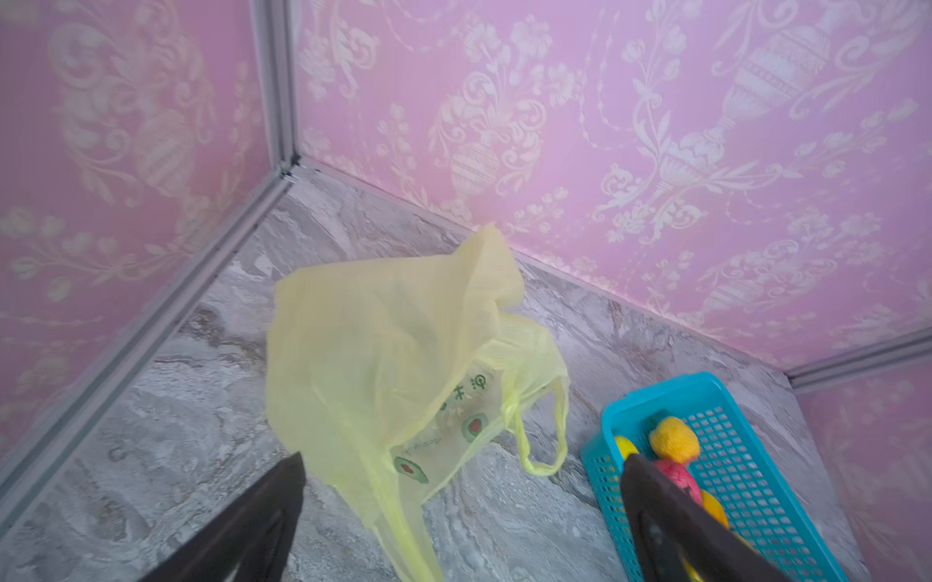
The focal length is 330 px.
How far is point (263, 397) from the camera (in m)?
0.379
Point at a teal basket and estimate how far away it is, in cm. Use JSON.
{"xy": [733, 469], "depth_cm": 48.5}
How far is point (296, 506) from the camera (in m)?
0.090
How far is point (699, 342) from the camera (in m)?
0.701
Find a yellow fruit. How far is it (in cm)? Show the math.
Position in the image: (674, 443)
Edges: (660, 457), (689, 428)
Size in the image = √((689 - 660)² + (457 - 428)²) = 41 px
Physical size ≈ 6.0 cm
Depth = focal length × physical size / size in the image = 330 × 6.0 / 41 = 48.3 cm
